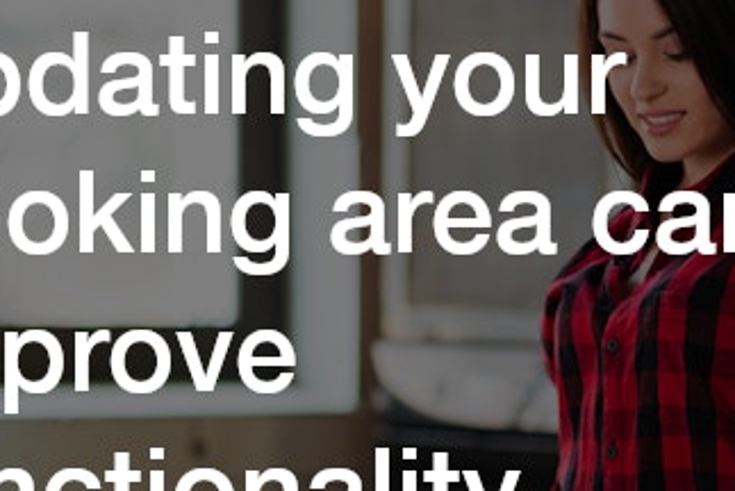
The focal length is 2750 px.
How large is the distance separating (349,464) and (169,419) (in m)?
0.43

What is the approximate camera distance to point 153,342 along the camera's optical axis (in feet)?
18.8

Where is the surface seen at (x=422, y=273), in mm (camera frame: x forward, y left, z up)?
(5342, -106, -55)

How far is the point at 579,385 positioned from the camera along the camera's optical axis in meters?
3.09

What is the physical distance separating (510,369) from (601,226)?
1.91 m

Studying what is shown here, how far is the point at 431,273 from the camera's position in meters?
5.33

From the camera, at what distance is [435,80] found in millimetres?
5319

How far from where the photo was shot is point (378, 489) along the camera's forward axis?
562 cm

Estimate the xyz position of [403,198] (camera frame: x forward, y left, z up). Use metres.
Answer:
(5.38, -0.07, 0.09)

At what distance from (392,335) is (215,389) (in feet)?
1.55

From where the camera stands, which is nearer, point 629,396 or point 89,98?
point 629,396

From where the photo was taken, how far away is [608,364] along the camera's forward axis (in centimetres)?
301

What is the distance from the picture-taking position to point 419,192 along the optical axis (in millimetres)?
5368

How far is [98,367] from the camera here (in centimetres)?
580

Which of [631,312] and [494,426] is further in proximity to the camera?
[494,426]

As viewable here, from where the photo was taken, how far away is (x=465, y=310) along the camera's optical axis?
5255 millimetres

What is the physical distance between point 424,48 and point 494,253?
44 cm

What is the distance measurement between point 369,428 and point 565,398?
261 cm

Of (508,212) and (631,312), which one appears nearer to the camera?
(631,312)

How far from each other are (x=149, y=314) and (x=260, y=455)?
458 mm

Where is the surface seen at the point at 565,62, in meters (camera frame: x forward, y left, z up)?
(5.16, -0.37, 0.34)
